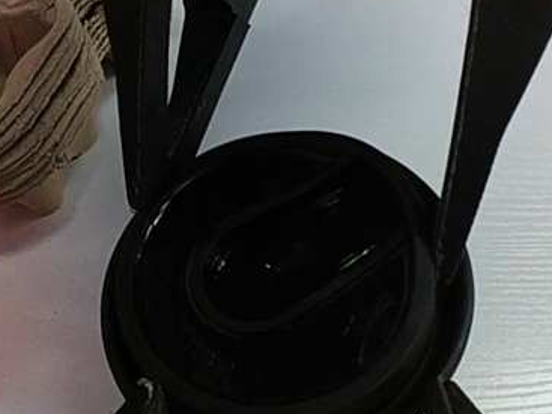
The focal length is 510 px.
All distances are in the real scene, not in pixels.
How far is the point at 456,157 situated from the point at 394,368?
0.135 ft

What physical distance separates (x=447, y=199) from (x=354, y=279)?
0.025 m

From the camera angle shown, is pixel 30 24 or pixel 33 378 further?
pixel 30 24

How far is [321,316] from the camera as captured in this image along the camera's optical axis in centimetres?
10.4

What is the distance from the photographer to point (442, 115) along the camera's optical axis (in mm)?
253

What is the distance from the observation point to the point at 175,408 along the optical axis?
3.75 inches

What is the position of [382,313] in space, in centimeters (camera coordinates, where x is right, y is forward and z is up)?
(2.2, 10.2, -2.2)

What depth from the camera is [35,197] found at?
0.771 ft

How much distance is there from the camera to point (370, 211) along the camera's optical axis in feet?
0.375

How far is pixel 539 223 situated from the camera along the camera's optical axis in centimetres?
21.1

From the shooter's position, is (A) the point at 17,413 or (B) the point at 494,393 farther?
(A) the point at 17,413

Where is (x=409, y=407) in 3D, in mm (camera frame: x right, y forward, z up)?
(26, 93, -40)

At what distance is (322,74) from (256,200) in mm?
176

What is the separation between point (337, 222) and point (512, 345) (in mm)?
118

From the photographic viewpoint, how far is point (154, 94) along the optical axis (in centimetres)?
11.4

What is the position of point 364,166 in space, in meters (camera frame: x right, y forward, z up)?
(0.020, 0.114, 0.009)

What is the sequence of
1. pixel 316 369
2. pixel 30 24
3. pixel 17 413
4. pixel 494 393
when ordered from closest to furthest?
1. pixel 316 369
2. pixel 494 393
3. pixel 17 413
4. pixel 30 24

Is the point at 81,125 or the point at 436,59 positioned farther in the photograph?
the point at 436,59

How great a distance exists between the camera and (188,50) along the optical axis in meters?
0.141

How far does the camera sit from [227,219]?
0.411ft

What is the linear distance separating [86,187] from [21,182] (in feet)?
0.192

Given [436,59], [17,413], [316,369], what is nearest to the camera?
[316,369]
